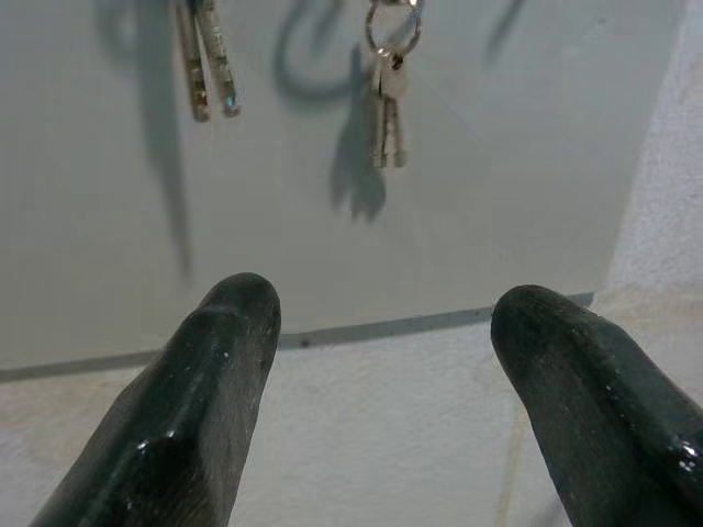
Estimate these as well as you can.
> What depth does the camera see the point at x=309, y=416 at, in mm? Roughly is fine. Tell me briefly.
Roughly 206 mm from the viewpoint.
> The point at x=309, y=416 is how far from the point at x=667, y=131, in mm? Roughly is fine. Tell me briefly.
About 198 mm.
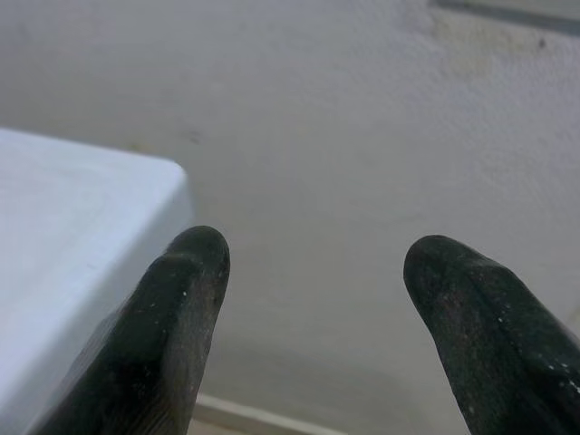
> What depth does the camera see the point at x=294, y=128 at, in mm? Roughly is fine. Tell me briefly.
Roughly 366 mm from the viewpoint.
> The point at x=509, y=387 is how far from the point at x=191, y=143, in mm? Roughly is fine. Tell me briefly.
About 388 mm.
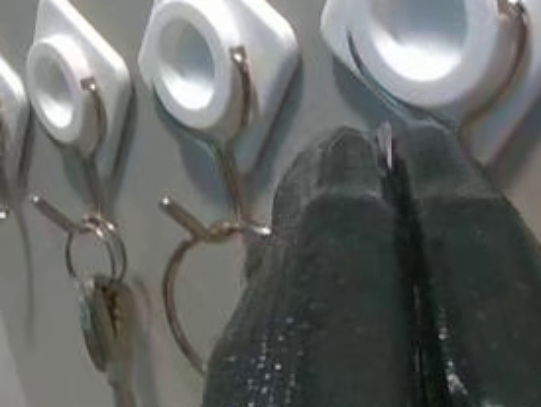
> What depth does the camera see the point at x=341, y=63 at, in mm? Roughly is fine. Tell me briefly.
Roughly 142 mm from the viewpoint.
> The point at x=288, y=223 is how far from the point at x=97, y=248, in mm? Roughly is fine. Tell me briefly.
About 165 mm.
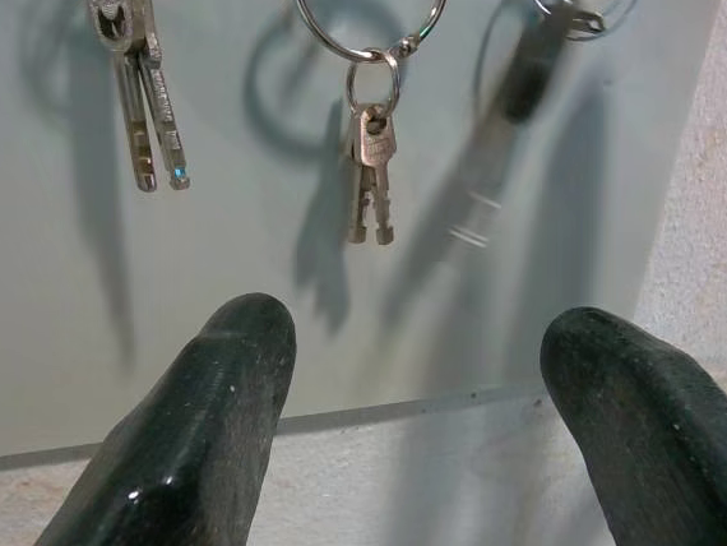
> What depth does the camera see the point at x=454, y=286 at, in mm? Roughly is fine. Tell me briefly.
Roughly 175 mm from the viewpoint.
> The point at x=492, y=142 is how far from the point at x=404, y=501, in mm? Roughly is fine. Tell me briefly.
About 150 mm.
